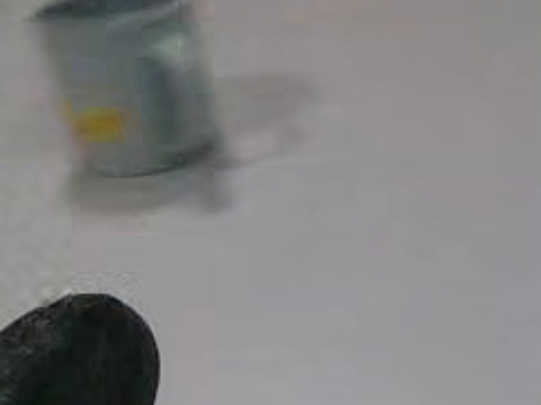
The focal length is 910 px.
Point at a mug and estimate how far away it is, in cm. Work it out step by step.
Pixel: (121, 43)
Edges: (62, 95), (203, 63)
Size in pixels = sqrt((203 - 62)**2 + (95 - 63)**2) = 145 px
Real size ~ 6.7 cm
Depth = focal length * real size / size in pixels = 910 * 6.7 / 145 = 42.0 cm
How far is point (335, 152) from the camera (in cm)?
44.2
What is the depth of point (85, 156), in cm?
44.4
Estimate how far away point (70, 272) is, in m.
0.38
